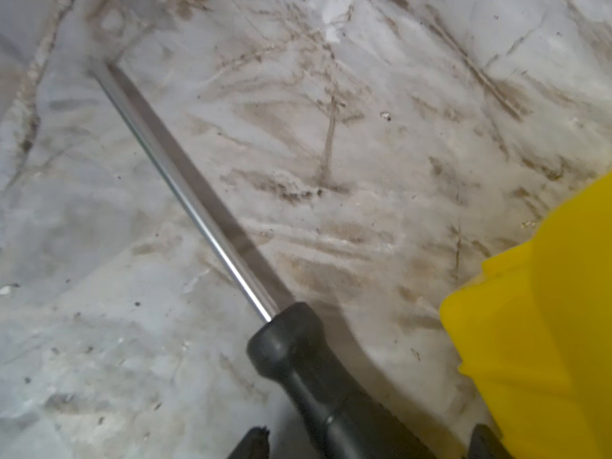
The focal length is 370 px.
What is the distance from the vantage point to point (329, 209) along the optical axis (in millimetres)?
123

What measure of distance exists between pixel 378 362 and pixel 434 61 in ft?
0.354

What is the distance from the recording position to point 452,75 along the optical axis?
0.447ft

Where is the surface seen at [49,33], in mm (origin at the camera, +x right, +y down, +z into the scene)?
(-84, -61, 140)

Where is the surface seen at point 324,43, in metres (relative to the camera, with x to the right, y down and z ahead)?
(0.008, -0.065, 0.140)

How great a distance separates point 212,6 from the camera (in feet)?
0.471

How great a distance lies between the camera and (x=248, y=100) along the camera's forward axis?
0.134 metres

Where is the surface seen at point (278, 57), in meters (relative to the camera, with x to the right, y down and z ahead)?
(-0.009, -0.059, 0.138)

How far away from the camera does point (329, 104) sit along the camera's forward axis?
0.436ft

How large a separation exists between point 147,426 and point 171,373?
1.4 centimetres

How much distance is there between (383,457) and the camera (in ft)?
0.278

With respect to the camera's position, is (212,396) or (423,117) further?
(423,117)

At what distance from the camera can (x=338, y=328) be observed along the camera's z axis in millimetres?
113

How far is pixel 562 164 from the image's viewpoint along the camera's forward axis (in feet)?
0.414

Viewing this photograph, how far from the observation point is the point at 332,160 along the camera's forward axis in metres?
0.128

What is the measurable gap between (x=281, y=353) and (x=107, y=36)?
4.67 inches

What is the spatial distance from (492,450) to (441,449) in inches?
1.28

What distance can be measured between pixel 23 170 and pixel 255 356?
9.1 centimetres

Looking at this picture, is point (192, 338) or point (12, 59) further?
point (12, 59)

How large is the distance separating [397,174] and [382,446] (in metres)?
0.080
